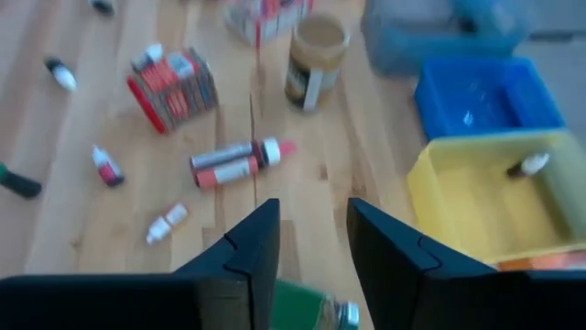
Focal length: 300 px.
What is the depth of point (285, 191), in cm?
34.0
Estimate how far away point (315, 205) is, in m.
0.337
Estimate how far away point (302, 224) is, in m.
0.326
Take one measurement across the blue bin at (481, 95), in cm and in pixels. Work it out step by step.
True span ≈ 15.7 cm
Edges: (416, 101), (545, 88)
Span in pixels = √((545 - 416)² + (101 - 88)²) = 130 px
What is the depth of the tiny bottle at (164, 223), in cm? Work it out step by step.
True span ≈ 4.8 cm
Edges: (147, 241), (183, 205)
Span in pixels = √((183 - 147)² + (241 - 205)²) = 51 px
Distance from the camera = focal length × true span / span in pixels = 300 × 4.8 / 51 = 28.2 cm
